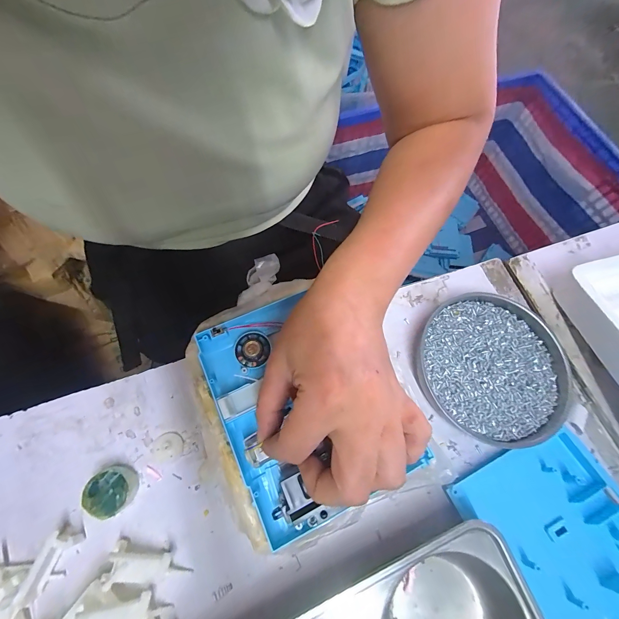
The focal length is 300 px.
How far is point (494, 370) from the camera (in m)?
0.269
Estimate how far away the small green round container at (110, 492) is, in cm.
22.8
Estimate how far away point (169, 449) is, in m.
0.243
